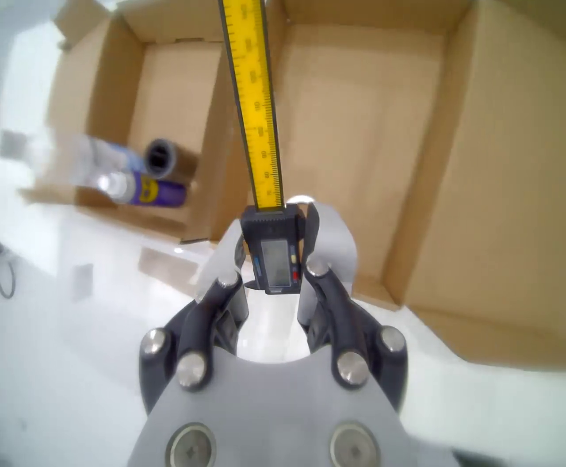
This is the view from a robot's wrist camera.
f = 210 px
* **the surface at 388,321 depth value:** 25.7 cm
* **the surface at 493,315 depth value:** 18.1 cm
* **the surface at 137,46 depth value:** 33.8 cm
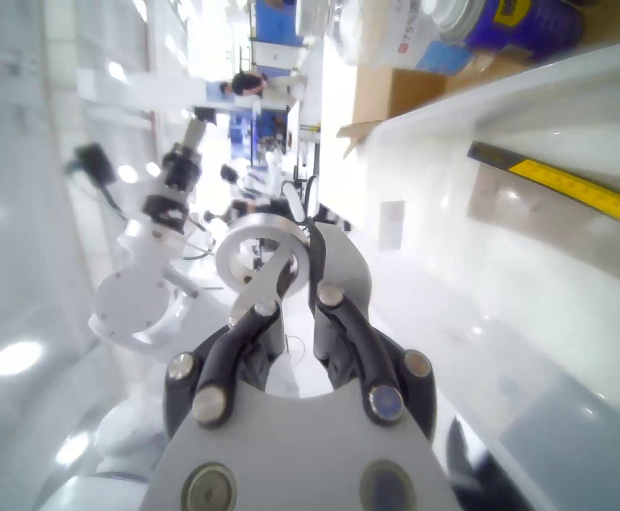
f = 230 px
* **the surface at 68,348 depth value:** 252.7 cm
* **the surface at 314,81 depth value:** 390.5 cm
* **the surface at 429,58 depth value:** 19.1 cm
